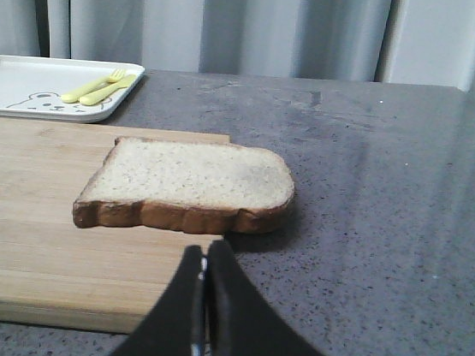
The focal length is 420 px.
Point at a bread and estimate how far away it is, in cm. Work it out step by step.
Location: (177, 186)
Endpoints: (89, 181), (294, 192)
Apparent size = √((294 − 89)² + (192 − 181)²) = 205 px
Physical size ≈ 13.5 cm
Depth = focal length × physical size ÷ apparent size = 420 × 13.5 ÷ 205 = 27.7 cm
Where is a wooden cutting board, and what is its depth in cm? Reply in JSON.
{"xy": [12, 259], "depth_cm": 22.8}
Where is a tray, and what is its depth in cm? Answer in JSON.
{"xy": [23, 87], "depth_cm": 57.4}
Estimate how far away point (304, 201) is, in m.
0.33
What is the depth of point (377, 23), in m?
0.69
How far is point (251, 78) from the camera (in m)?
0.71
